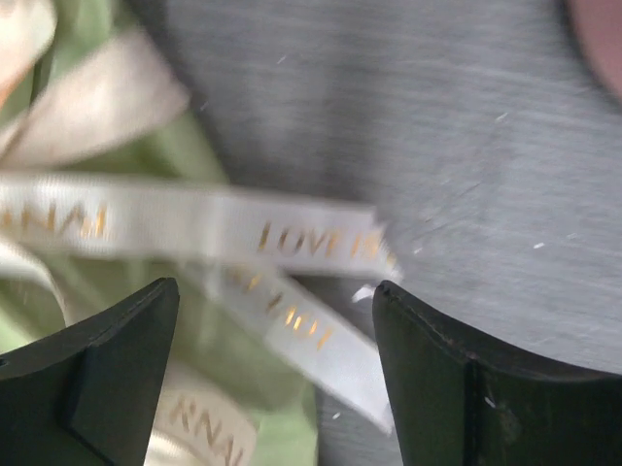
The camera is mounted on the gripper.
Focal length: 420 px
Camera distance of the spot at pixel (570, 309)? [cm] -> 17.3 cm.
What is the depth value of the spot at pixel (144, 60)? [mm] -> 147 mm.
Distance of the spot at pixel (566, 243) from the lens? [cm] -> 16.5 cm.
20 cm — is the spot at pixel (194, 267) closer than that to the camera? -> Yep.
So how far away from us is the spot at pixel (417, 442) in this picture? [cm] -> 10.5 cm.
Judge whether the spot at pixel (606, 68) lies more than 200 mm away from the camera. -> Nope.
